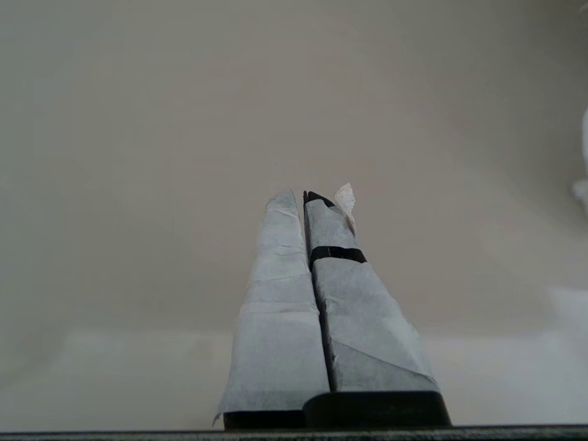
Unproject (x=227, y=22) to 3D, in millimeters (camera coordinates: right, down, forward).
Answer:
(-42, -124, 246)

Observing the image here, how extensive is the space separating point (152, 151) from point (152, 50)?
6.1 cm

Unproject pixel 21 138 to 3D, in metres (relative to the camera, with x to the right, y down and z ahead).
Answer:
(-0.161, -0.048, 0.223)

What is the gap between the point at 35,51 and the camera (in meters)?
0.230

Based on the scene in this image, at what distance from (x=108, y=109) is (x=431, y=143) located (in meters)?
0.203

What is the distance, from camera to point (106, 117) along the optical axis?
23.0 cm

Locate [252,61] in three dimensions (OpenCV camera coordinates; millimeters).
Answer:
(-26, -97, 240)

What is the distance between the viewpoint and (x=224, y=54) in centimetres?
23.8

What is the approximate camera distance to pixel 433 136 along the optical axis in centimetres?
26.1

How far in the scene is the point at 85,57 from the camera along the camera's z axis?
0.232 metres

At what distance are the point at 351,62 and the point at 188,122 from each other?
0.360 feet

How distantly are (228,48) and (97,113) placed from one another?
89 mm

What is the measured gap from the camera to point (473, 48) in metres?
0.262

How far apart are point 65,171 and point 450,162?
240mm

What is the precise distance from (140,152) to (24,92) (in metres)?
0.077

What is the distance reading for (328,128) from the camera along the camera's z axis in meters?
0.262

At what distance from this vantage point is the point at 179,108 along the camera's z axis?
23.5cm

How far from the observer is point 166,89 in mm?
235
